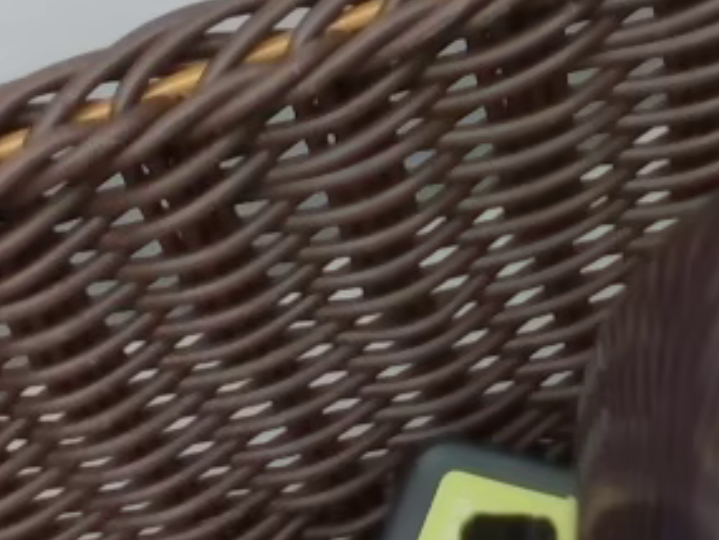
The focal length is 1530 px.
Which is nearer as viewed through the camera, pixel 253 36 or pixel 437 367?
pixel 253 36

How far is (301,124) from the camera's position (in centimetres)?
19.0

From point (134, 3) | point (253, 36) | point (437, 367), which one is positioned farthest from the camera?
point (134, 3)

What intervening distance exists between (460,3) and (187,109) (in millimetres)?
34

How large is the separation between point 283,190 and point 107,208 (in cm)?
2.1

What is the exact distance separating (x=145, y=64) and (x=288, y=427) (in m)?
0.061

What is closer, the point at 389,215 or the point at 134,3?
the point at 389,215

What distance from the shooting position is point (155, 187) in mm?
189

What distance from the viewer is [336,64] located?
0.183 metres

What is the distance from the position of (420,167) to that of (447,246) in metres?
0.014

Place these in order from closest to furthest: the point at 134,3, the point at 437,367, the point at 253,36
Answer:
1. the point at 253,36
2. the point at 437,367
3. the point at 134,3

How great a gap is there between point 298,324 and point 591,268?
4.2 centimetres

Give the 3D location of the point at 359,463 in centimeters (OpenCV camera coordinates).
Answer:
(0.0, 2.8, 22.6)

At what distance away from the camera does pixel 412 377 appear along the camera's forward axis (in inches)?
8.63

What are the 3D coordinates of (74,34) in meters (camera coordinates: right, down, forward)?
(-0.046, -0.039, 0.257)

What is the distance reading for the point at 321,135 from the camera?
0.192m

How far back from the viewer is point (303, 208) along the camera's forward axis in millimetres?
200

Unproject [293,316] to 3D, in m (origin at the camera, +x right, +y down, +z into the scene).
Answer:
(-0.009, 0.006, 0.208)

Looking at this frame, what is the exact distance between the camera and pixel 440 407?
8.75 inches

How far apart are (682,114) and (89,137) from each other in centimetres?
7.6

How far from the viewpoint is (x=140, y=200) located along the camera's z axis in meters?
0.190

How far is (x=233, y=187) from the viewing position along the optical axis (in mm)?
192

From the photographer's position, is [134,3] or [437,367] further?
[134,3]
